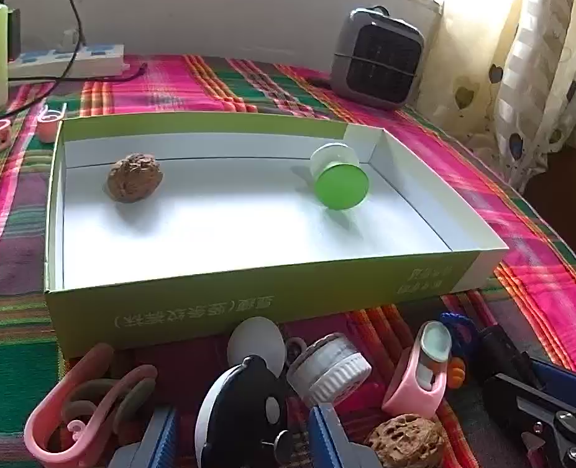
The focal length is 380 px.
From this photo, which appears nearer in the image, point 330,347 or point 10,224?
point 330,347

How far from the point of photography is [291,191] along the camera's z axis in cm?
24.8

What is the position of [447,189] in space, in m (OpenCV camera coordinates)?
(0.110, -0.035, 0.251)

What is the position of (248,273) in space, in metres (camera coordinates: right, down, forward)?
(-0.014, 0.013, 0.130)

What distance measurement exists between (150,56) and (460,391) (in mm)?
533

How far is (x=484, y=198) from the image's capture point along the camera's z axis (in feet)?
1.199

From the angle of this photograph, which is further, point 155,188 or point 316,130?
point 316,130

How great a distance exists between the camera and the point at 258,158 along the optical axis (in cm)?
27.1

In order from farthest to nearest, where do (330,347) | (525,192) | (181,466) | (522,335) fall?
1. (525,192)
2. (522,335)
3. (330,347)
4. (181,466)

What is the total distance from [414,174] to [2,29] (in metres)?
0.371

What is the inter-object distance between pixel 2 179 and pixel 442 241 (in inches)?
11.65

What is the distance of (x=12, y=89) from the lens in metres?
0.318

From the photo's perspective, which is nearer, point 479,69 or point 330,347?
point 330,347

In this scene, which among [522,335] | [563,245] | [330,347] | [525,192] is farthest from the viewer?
[525,192]

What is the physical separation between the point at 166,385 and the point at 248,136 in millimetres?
182

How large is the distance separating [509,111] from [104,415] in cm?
73.0

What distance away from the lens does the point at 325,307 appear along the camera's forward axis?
164 millimetres

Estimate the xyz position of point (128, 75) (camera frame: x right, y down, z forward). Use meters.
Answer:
(-0.176, -0.194, 0.393)

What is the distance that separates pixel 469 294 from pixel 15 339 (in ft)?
0.796

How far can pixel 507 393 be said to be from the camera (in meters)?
0.144

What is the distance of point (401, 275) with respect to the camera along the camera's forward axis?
0.172 m

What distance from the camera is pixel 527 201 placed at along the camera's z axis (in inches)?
38.38

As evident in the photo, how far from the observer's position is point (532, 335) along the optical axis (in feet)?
0.688
